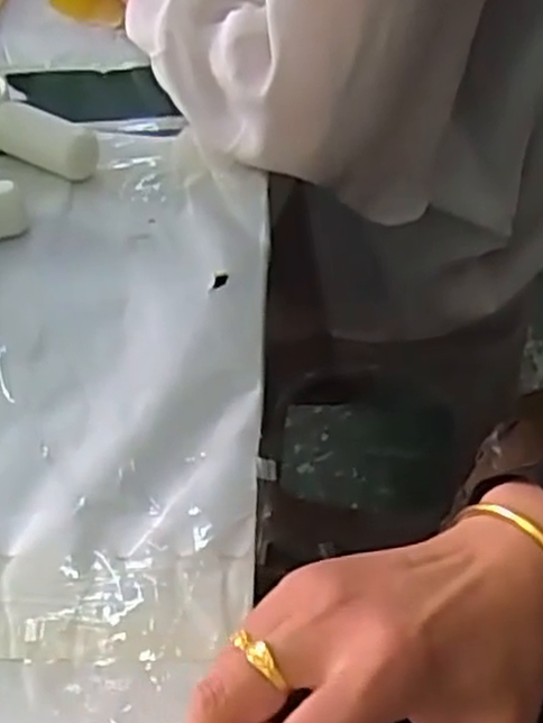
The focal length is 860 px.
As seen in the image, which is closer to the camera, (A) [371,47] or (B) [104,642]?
(B) [104,642]

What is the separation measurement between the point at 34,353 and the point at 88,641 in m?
0.17

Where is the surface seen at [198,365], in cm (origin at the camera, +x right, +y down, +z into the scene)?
(-3.8, 0.3, 44.2)

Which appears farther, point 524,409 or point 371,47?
point 524,409

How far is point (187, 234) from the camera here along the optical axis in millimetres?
509

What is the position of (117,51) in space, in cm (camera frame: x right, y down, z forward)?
(-11.0, -21.3, 63.1)

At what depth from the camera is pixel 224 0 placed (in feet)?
1.82

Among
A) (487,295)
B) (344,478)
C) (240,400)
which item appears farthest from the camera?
(344,478)

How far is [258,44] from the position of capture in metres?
0.52

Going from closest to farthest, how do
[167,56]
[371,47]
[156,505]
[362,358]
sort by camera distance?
[156,505] < [371,47] < [167,56] < [362,358]

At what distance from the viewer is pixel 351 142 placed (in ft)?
1.67

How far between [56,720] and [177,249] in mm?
275

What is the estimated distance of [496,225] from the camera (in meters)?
0.68

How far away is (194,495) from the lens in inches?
15.22

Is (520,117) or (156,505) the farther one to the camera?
(520,117)

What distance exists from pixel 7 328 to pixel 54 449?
0.280 ft

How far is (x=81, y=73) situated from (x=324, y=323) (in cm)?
35.4

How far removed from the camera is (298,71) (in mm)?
466

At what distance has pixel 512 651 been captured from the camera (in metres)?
0.28

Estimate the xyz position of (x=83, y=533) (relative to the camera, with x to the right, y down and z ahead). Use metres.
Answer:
(-0.085, 0.078, 0.373)

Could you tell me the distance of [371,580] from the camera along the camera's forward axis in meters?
0.29

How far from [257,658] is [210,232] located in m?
0.29

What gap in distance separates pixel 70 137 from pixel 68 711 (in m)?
0.35
